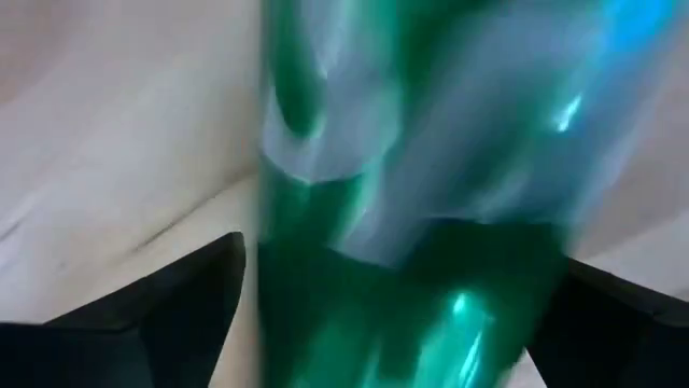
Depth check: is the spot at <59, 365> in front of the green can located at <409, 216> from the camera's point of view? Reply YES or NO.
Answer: YES
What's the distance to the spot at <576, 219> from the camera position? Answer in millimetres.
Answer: Roughly 118 mm.
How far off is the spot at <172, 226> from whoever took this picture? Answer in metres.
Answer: 0.126 m or so.
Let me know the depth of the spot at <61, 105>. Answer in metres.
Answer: About 0.111 m.
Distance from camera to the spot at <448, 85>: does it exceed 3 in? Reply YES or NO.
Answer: YES
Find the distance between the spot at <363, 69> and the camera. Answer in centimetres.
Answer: It's roughly 10.2 cm from the lens.
